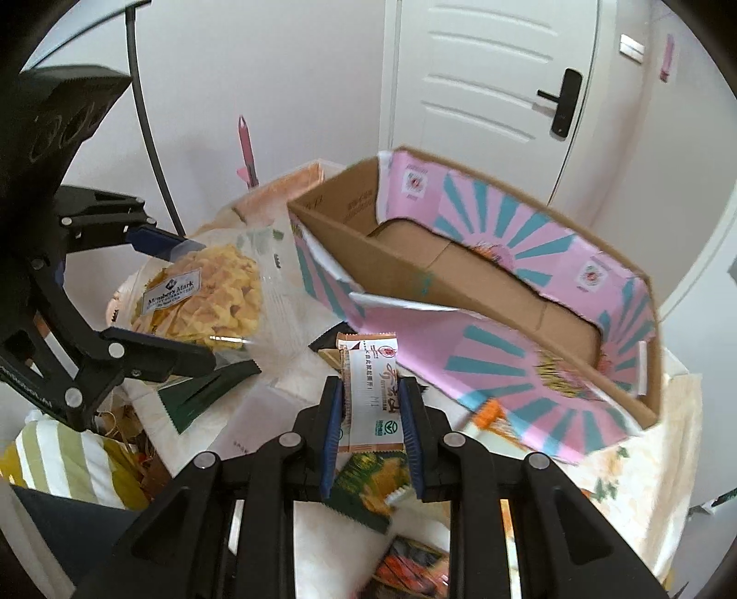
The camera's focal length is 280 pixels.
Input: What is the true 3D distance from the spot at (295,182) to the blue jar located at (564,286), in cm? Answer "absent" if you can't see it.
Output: absent
Input: 5 cm — is the stick sachet located at (373,392) closer than that to the camera? Answer "absent" if you can't see it.
Output: no
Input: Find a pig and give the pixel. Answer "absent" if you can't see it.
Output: absent
Input: How much distance separates the camera from the spot at (330,399), in cm?
Output: Maybe 9.5 cm.
